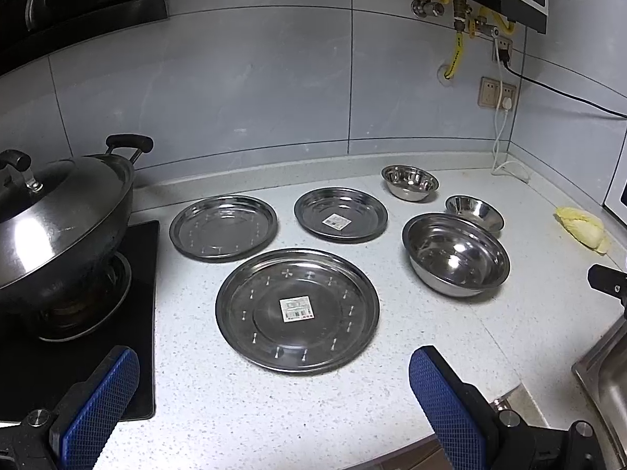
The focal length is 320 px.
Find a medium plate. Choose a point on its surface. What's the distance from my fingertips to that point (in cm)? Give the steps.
Where the fingertips would meet: at (269, 340), depth ~ 13.1 cm
Medium plate: at (223, 227), depth ~ 58.0 cm
Ahead = object depth - fingertip depth = 58.0 - 13.1 = 44.9 cm
Right of the fingertips ~ -8.4 cm
Down from the fingertips ~ -9.0 cm
Total distance = sqrt(ahead**2 + right**2 + down**2) = sqrt(44.9**2 + (-8.4)**2 + (-9.0)**2) = 46.6 cm
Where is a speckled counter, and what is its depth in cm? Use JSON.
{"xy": [248, 407], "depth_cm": 31.8}
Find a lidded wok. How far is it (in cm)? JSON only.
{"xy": [42, 240], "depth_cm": 27.7}
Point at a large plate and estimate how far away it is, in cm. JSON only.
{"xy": [298, 310], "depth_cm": 42.0}
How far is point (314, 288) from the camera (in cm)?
44.9
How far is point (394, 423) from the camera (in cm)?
28.8
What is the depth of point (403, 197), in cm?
62.6
